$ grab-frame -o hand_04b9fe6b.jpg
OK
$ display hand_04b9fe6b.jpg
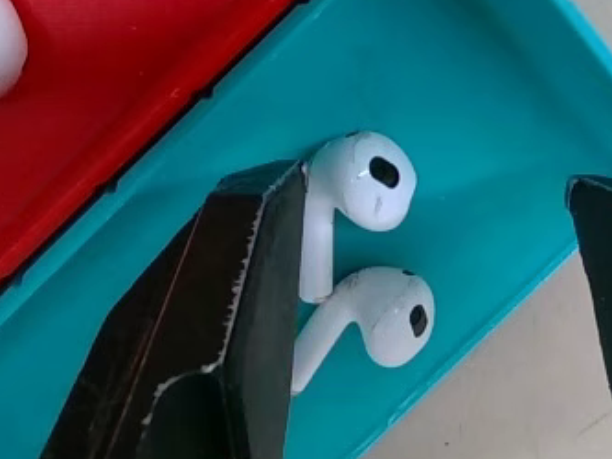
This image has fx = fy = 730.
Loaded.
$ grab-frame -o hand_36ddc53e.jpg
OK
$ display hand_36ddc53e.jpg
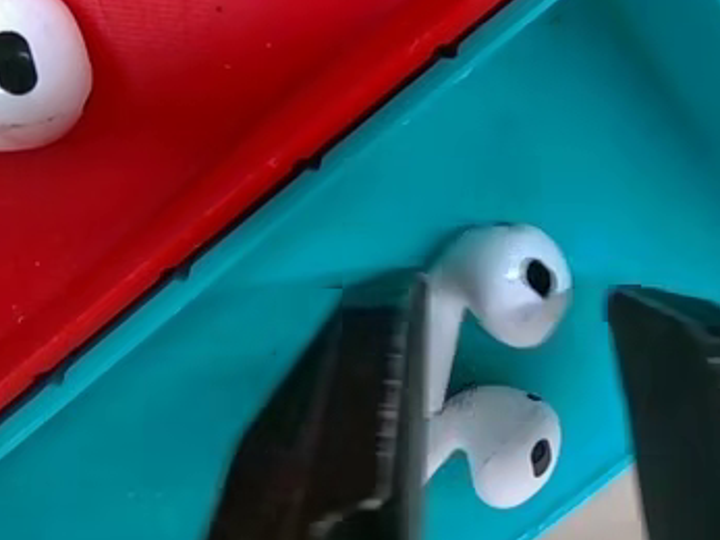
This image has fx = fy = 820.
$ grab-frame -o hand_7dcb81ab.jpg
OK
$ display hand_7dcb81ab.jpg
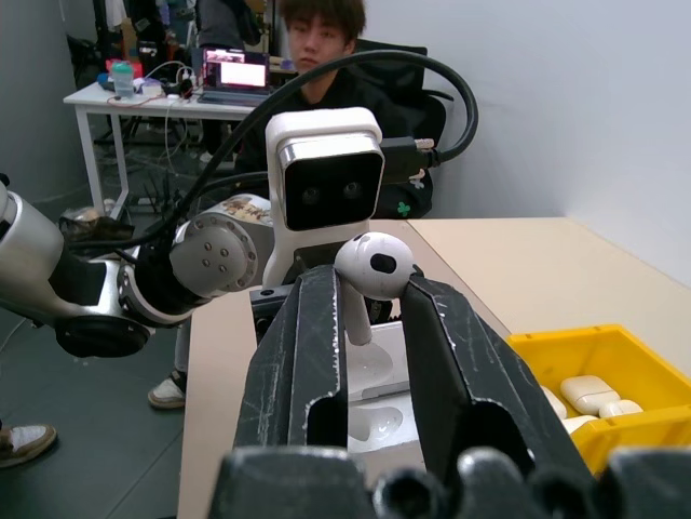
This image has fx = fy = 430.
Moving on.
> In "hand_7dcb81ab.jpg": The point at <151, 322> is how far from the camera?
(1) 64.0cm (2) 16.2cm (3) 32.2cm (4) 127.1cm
3
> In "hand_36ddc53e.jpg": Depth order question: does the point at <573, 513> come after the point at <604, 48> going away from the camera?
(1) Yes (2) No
1
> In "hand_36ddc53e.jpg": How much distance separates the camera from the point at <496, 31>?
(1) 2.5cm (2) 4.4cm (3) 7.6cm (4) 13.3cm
3
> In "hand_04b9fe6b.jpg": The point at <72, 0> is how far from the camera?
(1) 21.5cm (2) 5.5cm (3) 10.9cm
3
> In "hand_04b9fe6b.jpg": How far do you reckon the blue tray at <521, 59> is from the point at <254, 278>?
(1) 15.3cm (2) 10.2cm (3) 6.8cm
3
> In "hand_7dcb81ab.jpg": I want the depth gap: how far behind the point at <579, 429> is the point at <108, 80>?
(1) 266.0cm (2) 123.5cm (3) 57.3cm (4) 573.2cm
2
